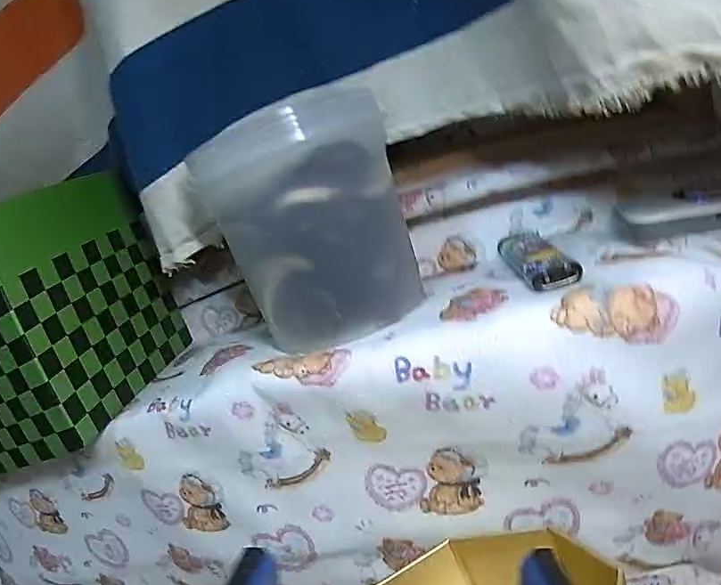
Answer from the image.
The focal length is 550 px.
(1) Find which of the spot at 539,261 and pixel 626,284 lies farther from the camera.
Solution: the spot at 539,261
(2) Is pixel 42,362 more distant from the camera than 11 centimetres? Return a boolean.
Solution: true
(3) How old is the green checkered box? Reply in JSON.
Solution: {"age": null, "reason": "can't tell from the photo"}
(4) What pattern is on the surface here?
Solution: Cartoon bears, hearts and rocking horses
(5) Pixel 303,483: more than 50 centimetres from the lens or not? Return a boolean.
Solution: false
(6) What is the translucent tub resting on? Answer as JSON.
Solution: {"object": "translucent tub", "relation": "on", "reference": "white cloth with a baby bear print"}
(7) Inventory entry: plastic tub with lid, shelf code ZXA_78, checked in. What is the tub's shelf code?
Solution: ZXA_78
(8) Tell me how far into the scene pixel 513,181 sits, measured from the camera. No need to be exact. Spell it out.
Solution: thirty centimetres
